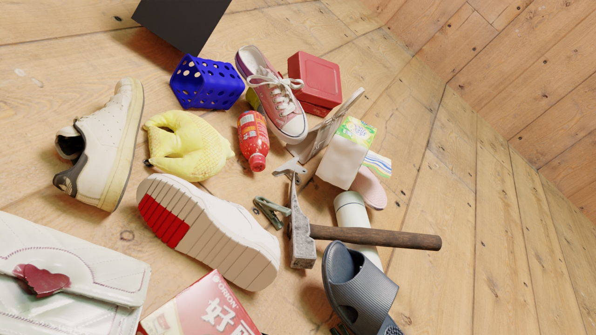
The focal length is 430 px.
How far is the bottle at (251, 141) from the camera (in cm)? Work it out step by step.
Edge pixels: (250, 110), (258, 172)
Physical size ~ 12.6 cm
Size in the image = sqrt((258 - 250)**2 + (172 - 110)**2) = 63 px
Depth = focal length * physical size / size in the image = 430 * 12.6 / 63 = 86.0 cm
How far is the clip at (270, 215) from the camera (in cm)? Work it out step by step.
Edge pixels: (254, 197), (287, 217)
Physical size ~ 7.1 cm
Size in the image = sqrt((287 - 254)**2 + (217 - 197)**2) = 39 px
Depth = focal length * physical size / size in the image = 430 * 7.1 / 39 = 78.3 cm
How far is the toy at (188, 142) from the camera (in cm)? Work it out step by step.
Edge pixels: (149, 151), (233, 151)
Physical size ~ 14.8 cm
Size in the image = 233 - 149 = 84 px
Depth = focal length * physical size / size in the image = 430 * 14.8 / 84 = 75.8 cm
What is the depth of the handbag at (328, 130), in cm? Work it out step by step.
Edge pixels: (287, 150), (364, 89)
Physical size ~ 22.9 cm
Size in the image = sqrt((364 - 287)**2 + (150 - 89)**2) = 98 px
Depth = focal length * physical size / size in the image = 430 * 22.9 / 98 = 100.5 cm
